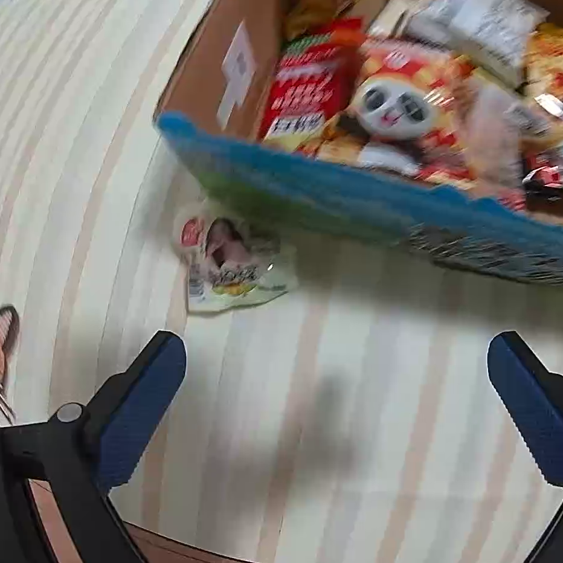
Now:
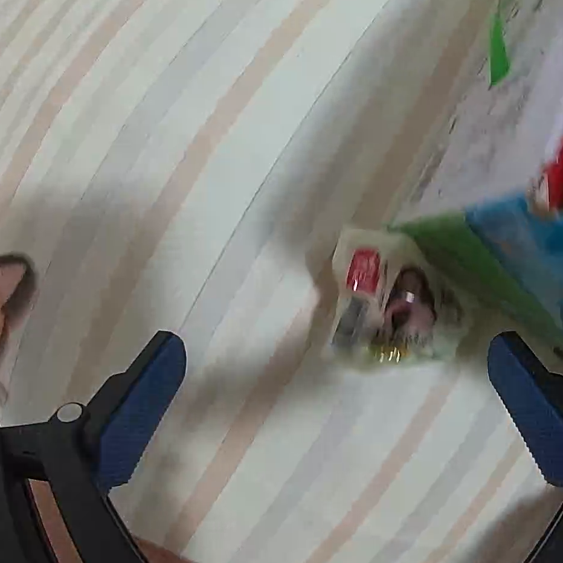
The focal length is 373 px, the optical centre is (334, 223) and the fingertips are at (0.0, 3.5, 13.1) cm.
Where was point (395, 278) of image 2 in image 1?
[208, 230]
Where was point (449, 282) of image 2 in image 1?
[263, 222]
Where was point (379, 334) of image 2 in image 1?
[214, 277]
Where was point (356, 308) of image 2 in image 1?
[195, 262]
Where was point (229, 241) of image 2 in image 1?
[122, 254]
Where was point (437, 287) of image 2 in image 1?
[244, 227]
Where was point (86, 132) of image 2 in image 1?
[31, 215]
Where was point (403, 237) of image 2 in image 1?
[209, 198]
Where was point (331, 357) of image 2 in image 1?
[190, 306]
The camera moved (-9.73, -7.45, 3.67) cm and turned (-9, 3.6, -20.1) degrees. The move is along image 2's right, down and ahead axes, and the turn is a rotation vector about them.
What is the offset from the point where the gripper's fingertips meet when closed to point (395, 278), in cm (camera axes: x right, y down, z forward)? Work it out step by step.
Same point in image 1: (208, 230)
Lens distortion: small
With the camera's turn undone = (208, 230) rotated by (9, -3.6, 20.1) degrees = (195, 122)
Disparity in x = 195 - 395 = -200 px
Pixels from centre = 195 - 334 = -139 px
Depth = (focal length * move right - pixels from centre * move ahead) / disparity = (373 * (-9.73) - (-139) * 3.67) / (-200) = (-3629.29 - (-510.13)) / (-200) = -3119.16 / (-200) = 15.6 cm
Right of the camera = (x - centre x) * depth / focal length = (395 - 334) * 15.6 / 373 = 2.6 cm
Down from the camera = (y - centre y) * depth / focal length = (278 - 223) * 15.6 / 373 = 2.3 cm
From the fingertips = (right, down, depth) - fingertips = (2.6, 2.3, 15.6) - (0.0, 3.5, 13.1) = (2.6, -1.2, 2.5) cm
Between the fingers? no
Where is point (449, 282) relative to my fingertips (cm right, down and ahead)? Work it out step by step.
Same point in image 1: (263, 222)
Lens distortion: small
With the camera's turn undone = (263, 222) rotated by (9, -3.6, 20.1) degrees = (253, 134)
Disparity in x = 253 - 449 = -196 px
Pixels from centre = 253 - 334 = -81 px
Depth = (focal length * move right - pixels from centre * move ahead) / disparity = (373 * (-9.73) - (-81) * 3.67) / (-196) = (-3629.29 - (-297.27)) / (-196) = -3332.02 / (-196) = 17.0 cm
Right of the camera: about 5.5 cm
Down from the camera: about 2.8 cm
From the fingertips = (right, down, depth) - fingertips = (5.5, 2.8, 17.0) - (0.0, 3.5, 13.1) = (5.5, -0.7, 3.9) cm
Between the fingers? no
